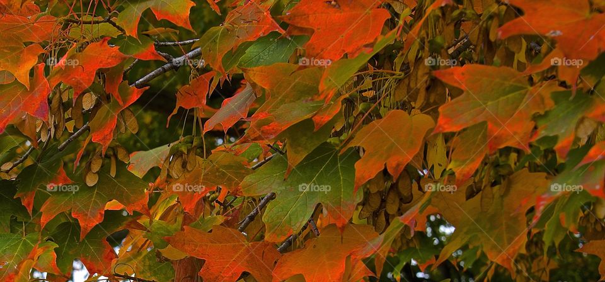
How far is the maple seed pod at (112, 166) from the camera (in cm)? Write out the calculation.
Edge pixels: (113, 156), (112, 177)
Real span ≈ 2.0 cm
Span in the image = √((113 − 112)² + (177 − 156)²) = 21 px
Focal length ≈ 1760 px
Depth = focal length × real span ÷ span in the image = 1760 × 2.0 ÷ 21 = 167.6 cm
